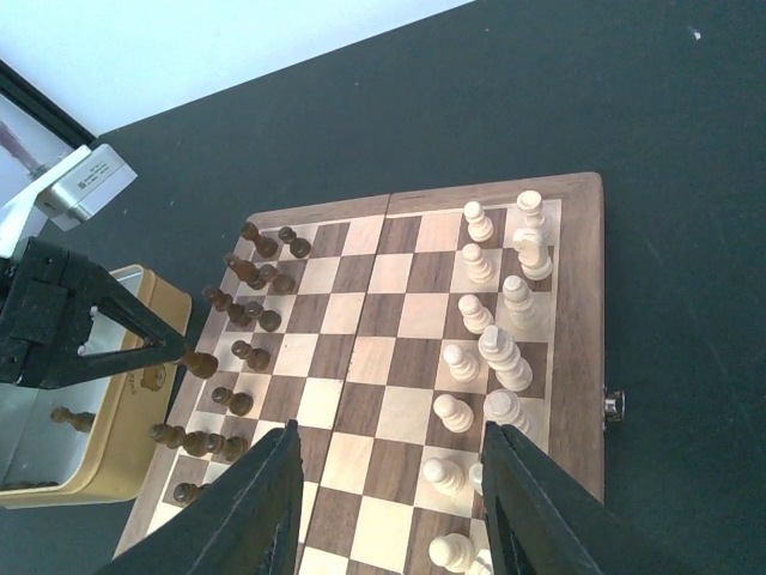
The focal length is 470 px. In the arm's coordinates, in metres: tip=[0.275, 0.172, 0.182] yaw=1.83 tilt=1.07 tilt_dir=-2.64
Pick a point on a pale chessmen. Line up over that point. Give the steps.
Pale chessmen: pixel (498, 347)
Going straight down, the gripper lands at: (532, 531)
Gap right in the picture ≈ 0.008 m (as if seen from straight overhead; perspective puts the point's pixel left of the landing spot)
Gap up in the picture ≈ 0.065 m
Picture right, in the arm's axes = (cos(yaw), sin(yaw)) = (cos(1.83), sin(1.83)) = (-0.256, 0.967)
Picture up, in the arm's axes = (-sin(yaw), cos(yaw)) = (-0.967, -0.256)
Move = gap right × picture right + gap up × picture up = 0.008 × (-0.256, 0.967) + 0.065 × (-0.967, -0.256) = (-0.065, -0.009) m
New position = tip + move = (0.275, 0.172) + (-0.065, -0.009) = (0.210, 0.163) m
Distance to move = √((-0.065)² + (-0.009)²) = 0.066 m
Lined up already (within 0.02 m)? 0.066 ≥ 0.02, so no
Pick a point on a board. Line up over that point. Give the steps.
Board: pixel (371, 316)
Going straight down, the gripper lands at: (532, 531)
Gap right in the picture ≈ -0.078 m
Gap up in the picture ≈ 0.125 m
Picture right, in the arm's axes = (cos(yaw), sin(yaw)) = (cos(1.83), sin(1.83)) = (-0.256, 0.967)
Picture up, in the arm's axes = (-sin(yaw), cos(yaw)) = (-0.967, -0.256)
Move = gap right × picture right + gap up × picture up = -0.078 × (-0.256, 0.967) + 0.125 × (-0.967, -0.256) = (-0.101, -0.107) m
New position = tip + move = (0.275, 0.172) + (-0.101, -0.107) = (0.174, 0.065) m
Distance to move = √((-0.101)² + (-0.107)²) = 0.147 m
Lined up already (within 0.02 m)? 0.147 ≥ 0.02, so no
